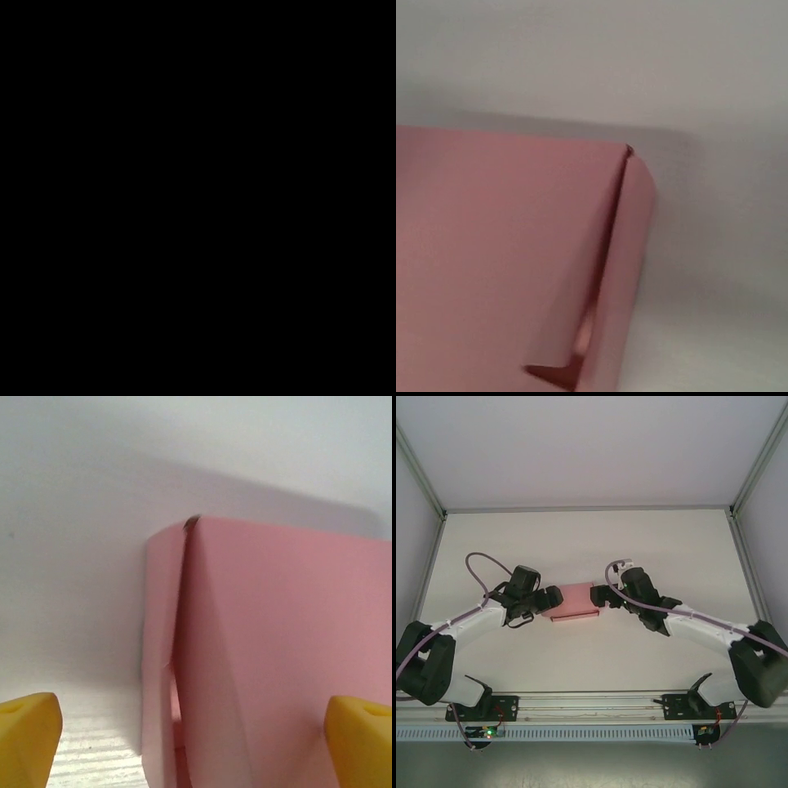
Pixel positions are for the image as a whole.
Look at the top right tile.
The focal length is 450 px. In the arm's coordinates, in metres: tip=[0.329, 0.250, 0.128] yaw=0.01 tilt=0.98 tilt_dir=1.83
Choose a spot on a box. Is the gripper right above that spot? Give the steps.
Box: pixel (481, 244)
Spot straight below the gripper: (707, 331)
Gap right in the image ~ -0.075 m
Gap up in the image ~ 0.030 m
Image right, in the arm's axes = (cos(yaw), sin(yaw)) = (cos(0.01), sin(0.01)) = (1.000, 0.010)
Image up, in the arm's axes = (-sin(yaw), cos(yaw)) = (-0.010, 1.000)
Move = gap right * image right + gap up * image up = -0.075 * (1.000, 0.010) + 0.030 * (-0.010, 1.000) = (-0.075, 0.029) m
Target = tip + move = (0.329, 0.250) + (-0.075, 0.029) = (0.254, 0.279) m
Distance to move = sqrt((-0.075)**2 + 0.029**2) = 0.080 m
Lined up (within 0.02 m)? 0.080 >= 0.02, so no
